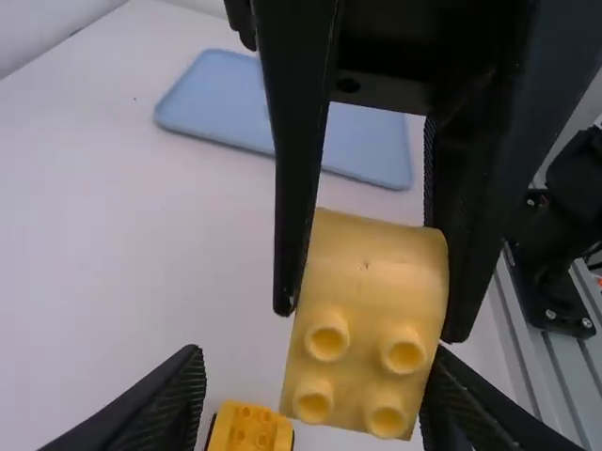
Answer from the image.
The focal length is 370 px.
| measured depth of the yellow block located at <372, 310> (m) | 0.077 |
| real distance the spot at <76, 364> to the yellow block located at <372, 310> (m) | 0.297 |
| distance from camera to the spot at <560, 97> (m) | 0.067 |
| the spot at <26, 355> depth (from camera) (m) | 0.279 |
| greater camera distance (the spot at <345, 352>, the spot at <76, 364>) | spot at <76, 364> |
